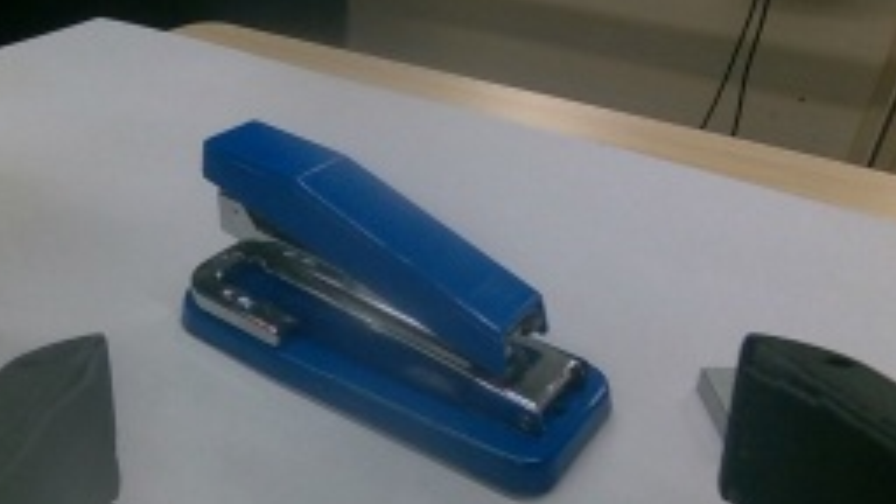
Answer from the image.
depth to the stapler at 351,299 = 0.219 meters
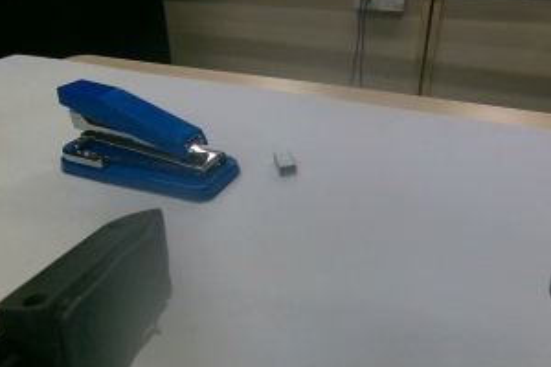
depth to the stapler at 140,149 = 0.281 meters
